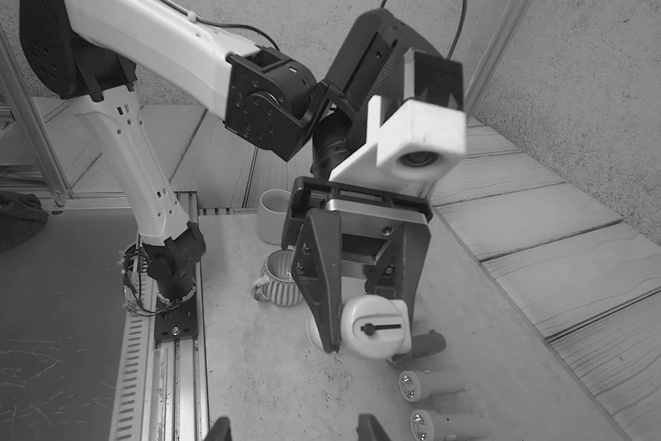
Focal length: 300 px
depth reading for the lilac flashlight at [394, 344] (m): 0.16
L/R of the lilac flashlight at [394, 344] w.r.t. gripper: right
